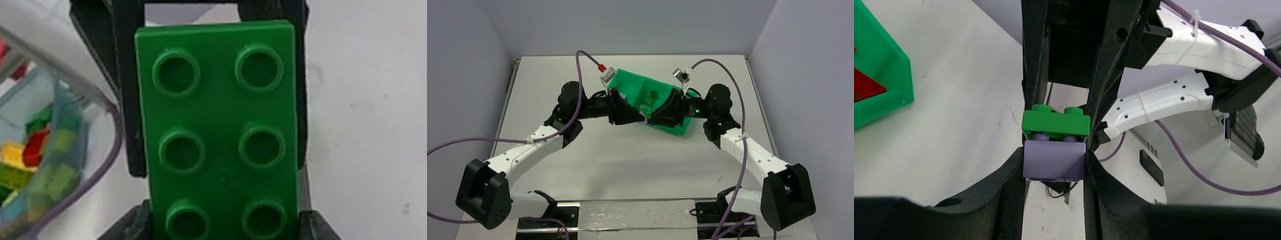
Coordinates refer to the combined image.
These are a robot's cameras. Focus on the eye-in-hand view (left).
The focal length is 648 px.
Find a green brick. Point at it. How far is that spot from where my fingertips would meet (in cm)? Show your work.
Where the fingertips would meet: pixel (227, 219), depth ≈ 14.9 cm
Green brick: pixel (219, 168), depth ≈ 13.1 cm
Ahead = object depth - fingertip depth = 13.1 - 14.9 = -1.8 cm
Right of the fingertips ≈ -0.1 cm
Down from the fingertips ≈ -1.3 cm
Total distance = √(ahead² + right² + down²) = √((-1.8)² + (-0.1)² + (-1.3)²) = 2.2 cm
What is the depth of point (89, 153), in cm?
88.4
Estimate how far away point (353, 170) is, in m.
0.53
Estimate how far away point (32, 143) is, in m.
0.93
